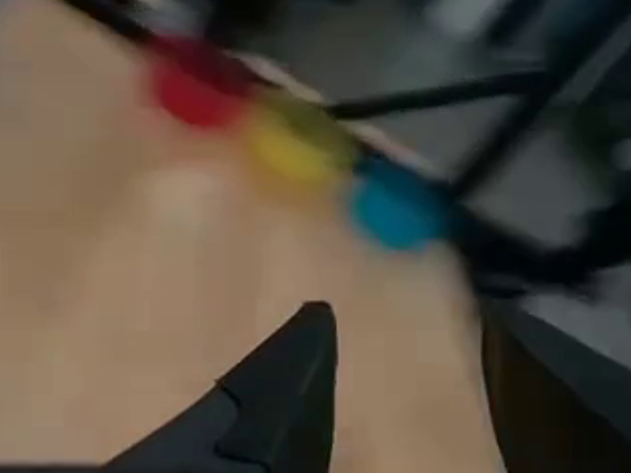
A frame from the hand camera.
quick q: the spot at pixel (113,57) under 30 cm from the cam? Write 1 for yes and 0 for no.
0
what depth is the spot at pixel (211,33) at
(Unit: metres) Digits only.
0.737
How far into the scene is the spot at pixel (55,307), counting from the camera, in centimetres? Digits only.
39.3
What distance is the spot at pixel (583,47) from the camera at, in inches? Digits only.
28.3
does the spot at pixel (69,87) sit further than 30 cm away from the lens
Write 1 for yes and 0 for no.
1
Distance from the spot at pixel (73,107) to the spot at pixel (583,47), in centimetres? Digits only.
54.8
